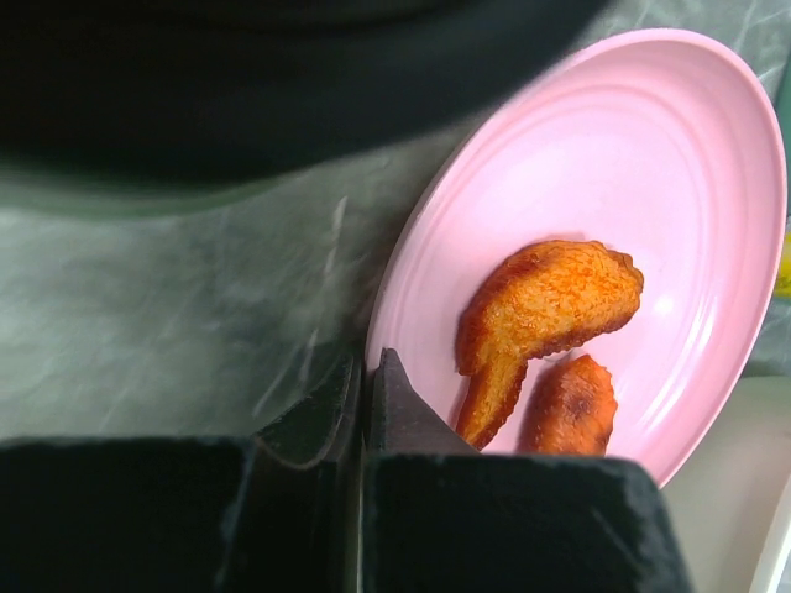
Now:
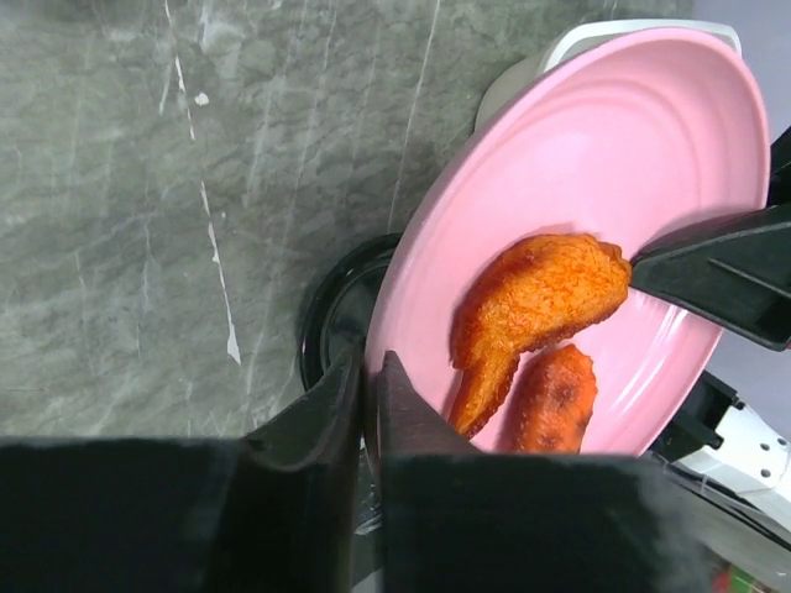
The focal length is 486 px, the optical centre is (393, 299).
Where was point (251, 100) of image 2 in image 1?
hidden
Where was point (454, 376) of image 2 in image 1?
moved
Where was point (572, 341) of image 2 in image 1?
moved
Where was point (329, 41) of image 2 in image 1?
hidden
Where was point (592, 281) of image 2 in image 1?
moved
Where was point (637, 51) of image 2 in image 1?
moved
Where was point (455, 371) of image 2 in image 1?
moved
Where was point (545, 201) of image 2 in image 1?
moved
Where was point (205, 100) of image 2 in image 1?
hidden
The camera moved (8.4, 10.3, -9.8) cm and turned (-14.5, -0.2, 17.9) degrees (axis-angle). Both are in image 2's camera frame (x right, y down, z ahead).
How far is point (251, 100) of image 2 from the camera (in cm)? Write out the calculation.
Same point in image 1: hidden, so can't triangulate
Depth: about 26.9 cm
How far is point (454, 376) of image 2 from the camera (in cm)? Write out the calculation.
Same point in image 1: it moved, so can't triangulate
Depth: about 16.8 cm
